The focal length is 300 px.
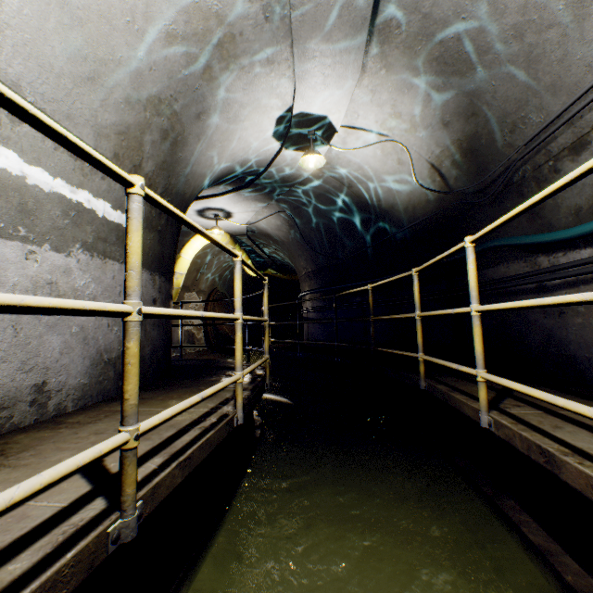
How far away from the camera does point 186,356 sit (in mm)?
11016

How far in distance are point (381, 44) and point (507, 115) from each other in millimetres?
1621

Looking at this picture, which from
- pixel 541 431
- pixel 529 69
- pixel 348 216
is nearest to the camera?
pixel 541 431

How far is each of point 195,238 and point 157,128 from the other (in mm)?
5674

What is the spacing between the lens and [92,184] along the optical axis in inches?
104

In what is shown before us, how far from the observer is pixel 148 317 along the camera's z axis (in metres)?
1.23

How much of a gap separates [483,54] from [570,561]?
416 centimetres

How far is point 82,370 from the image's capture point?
2545 mm

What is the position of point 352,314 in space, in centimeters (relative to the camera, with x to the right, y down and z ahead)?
(142, 46, 752)

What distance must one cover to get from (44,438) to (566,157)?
188 inches

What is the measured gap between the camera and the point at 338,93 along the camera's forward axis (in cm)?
401

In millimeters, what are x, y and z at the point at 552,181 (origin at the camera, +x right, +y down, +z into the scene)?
(2628, -1183, 3041)

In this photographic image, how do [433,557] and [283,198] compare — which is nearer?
[433,557]

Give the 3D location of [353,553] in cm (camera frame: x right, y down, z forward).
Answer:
(41, 184, 212)

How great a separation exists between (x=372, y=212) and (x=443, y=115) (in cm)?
260

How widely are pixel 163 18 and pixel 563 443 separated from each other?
4.20 m

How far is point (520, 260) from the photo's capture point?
3580 mm

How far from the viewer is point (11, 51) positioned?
1902 mm

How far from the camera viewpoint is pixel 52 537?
93 centimetres

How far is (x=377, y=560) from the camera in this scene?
2.05m

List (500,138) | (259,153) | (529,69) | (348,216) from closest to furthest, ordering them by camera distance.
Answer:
1. (529,69)
2. (500,138)
3. (259,153)
4. (348,216)

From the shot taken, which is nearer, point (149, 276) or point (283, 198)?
point (149, 276)

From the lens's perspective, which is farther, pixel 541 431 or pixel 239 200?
pixel 239 200
